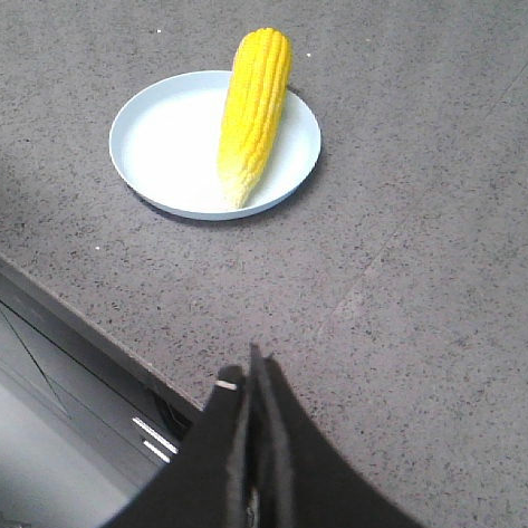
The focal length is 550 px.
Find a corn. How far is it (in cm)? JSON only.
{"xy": [261, 61], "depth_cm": 47.6}
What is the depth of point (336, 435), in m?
0.344
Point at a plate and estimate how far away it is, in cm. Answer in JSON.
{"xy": [164, 133], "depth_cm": 50.5}
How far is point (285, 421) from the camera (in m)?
0.088
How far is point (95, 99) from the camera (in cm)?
54.0
